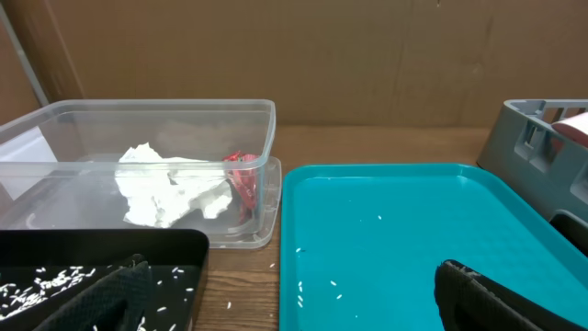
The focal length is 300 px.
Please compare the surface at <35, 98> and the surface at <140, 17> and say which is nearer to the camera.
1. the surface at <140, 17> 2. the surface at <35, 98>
1
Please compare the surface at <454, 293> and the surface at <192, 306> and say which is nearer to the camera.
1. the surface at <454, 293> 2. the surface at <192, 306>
1
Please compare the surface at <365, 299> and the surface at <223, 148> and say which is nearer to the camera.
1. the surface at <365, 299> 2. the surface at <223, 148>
1
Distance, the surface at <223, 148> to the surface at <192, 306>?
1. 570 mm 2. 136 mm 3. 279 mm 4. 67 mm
3
